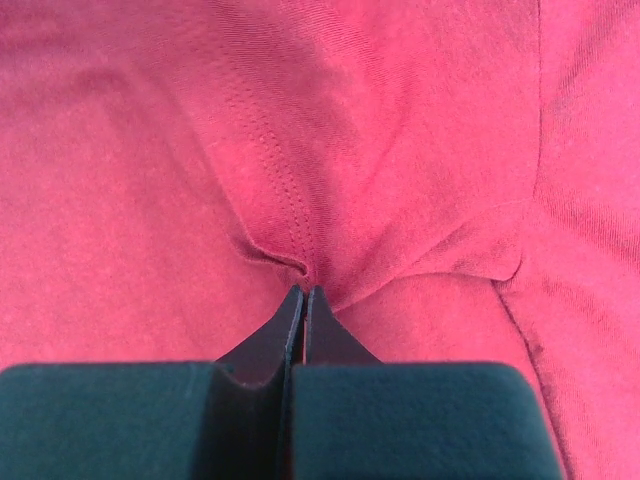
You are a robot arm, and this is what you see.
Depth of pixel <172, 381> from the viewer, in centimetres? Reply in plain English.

Pixel <172, 381> sits 3.3 cm from the camera.

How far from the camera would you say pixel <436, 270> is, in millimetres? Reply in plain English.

In camera coordinates, pixel <436, 270> has a depth of 155 mm.

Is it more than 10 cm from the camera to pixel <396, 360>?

yes

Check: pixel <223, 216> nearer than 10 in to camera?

yes

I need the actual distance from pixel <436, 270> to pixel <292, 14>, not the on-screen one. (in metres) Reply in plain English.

Measured in 3D, the distance from pixel <436, 270> to pixel <292, 14> is 0.107 m.

